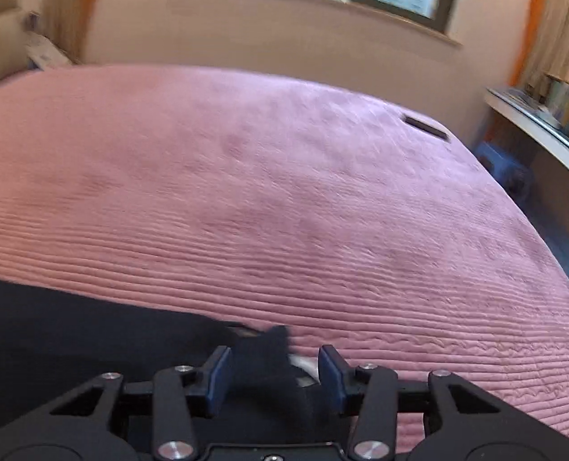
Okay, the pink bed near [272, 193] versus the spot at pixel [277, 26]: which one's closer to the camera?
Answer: the pink bed near [272, 193]
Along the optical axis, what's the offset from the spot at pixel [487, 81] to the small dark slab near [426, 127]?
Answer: -61.3 cm
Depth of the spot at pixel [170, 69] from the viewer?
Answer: 104.8 cm
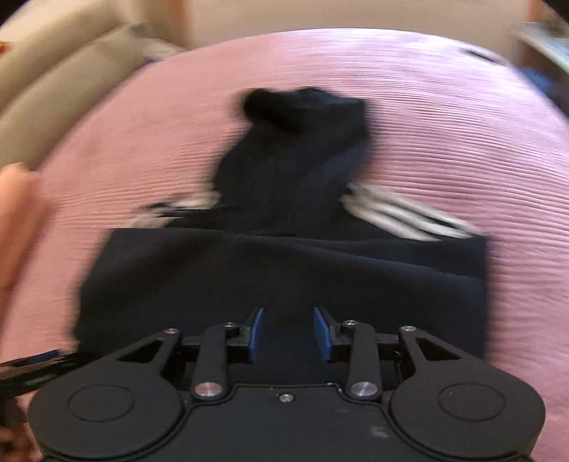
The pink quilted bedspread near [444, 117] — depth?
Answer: 39.9 cm
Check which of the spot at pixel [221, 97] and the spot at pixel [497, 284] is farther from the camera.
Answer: the spot at pixel [221, 97]
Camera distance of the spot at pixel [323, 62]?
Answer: 60.7 cm
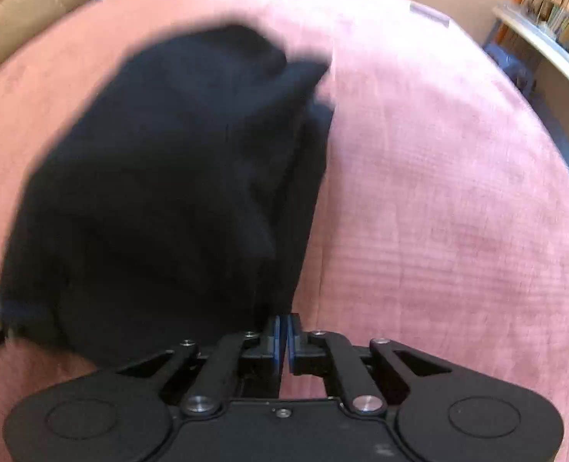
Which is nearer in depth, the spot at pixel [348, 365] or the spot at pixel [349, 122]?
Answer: the spot at pixel [348, 365]
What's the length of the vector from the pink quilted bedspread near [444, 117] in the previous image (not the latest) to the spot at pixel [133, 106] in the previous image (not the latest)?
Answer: 91.9 cm
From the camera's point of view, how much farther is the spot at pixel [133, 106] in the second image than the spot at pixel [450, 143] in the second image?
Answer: 34.9 cm
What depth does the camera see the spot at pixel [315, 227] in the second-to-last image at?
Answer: 28.9 cm
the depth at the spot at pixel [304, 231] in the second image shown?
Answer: 28.9 cm
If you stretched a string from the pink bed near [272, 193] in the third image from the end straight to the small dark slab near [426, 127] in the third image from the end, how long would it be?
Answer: 80.5 cm
